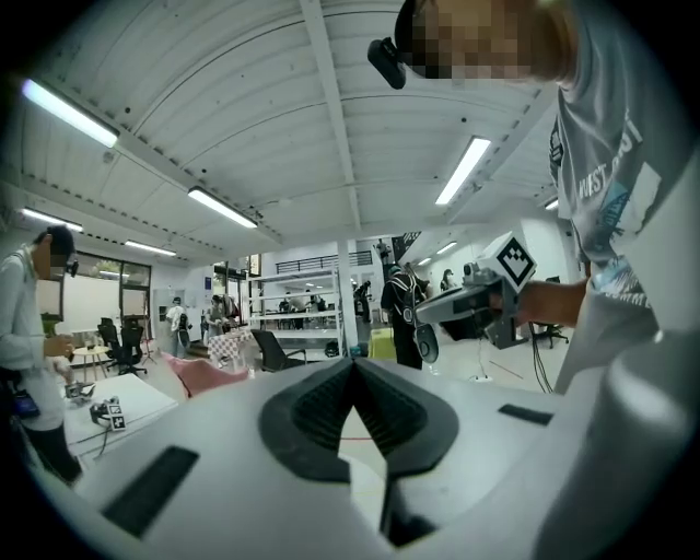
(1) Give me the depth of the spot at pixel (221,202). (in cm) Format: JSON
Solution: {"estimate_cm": 161.3}
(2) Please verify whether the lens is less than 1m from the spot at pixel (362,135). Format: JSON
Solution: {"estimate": false}
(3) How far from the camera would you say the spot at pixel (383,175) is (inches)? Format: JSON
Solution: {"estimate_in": 82.5}
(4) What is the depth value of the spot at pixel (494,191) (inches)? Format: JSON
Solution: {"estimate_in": 90.7}
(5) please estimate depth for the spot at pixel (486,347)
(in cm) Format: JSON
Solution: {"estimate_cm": 249.4}
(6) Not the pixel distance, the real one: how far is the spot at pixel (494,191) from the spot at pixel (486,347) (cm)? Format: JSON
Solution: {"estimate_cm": 296.9}
